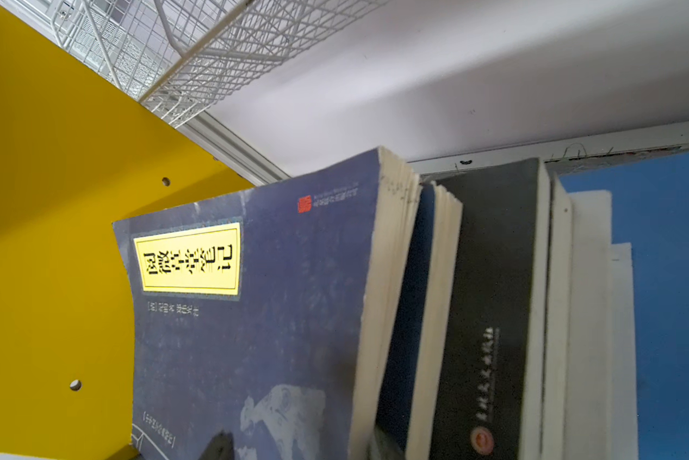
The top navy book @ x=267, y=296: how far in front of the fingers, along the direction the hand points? roughly 2 inches
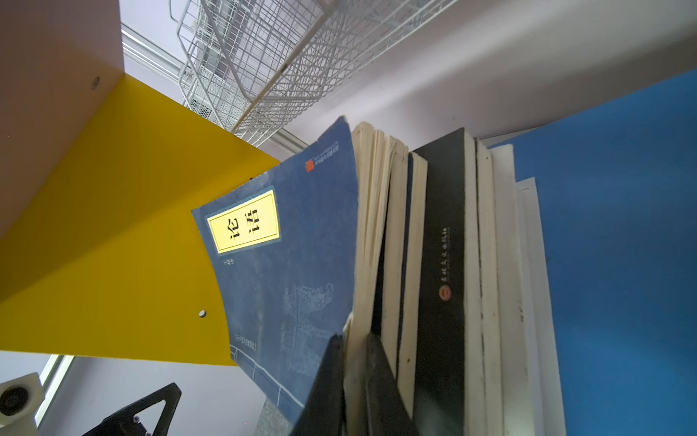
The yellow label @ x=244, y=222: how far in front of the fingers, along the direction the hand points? roughly 3 inches
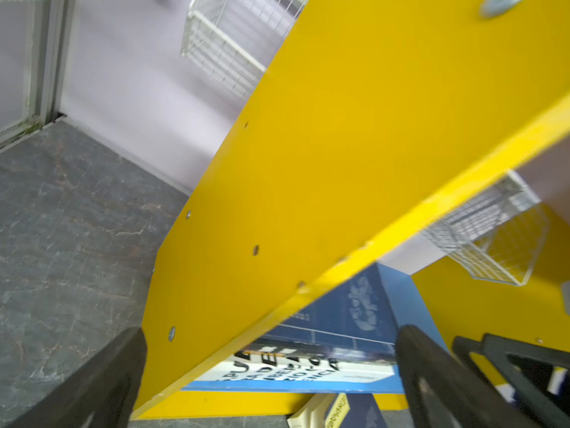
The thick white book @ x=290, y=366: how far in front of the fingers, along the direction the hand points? roughly 3 inches
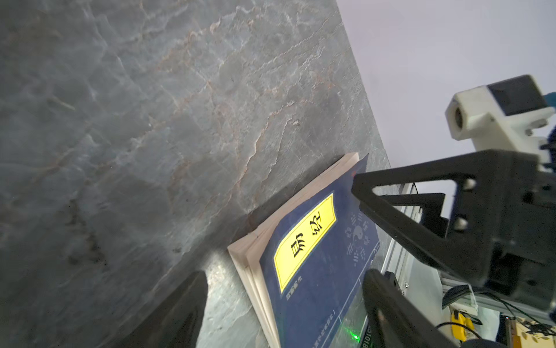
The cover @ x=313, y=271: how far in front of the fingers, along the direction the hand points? roughly 2 inches
